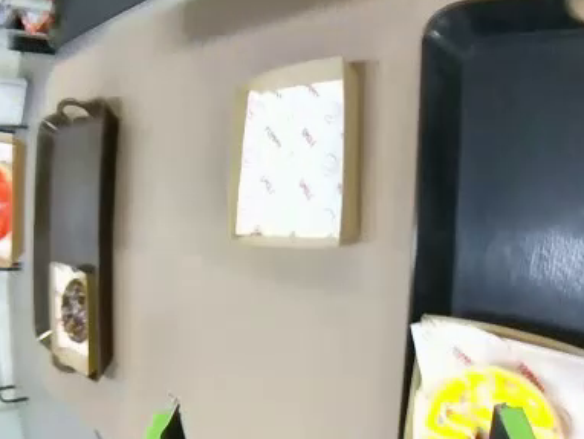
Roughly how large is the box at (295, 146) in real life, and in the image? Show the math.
Real size ~ 15.1 cm
Edges: (295, 66), (295, 245)
Size in pixels = 245 - 66 = 179 px
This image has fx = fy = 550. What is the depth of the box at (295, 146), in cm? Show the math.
Depth = focal length * real size / size in pixels = 550 * 15.1 / 179 = 46.4 cm
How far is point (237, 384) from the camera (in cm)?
53.8
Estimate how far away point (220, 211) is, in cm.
54.3
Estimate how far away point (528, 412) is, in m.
0.300
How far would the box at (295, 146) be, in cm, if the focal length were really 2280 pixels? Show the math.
Depth = focal length * real size / size in pixels = 2280 * 15.1 / 179 = 192.3 cm
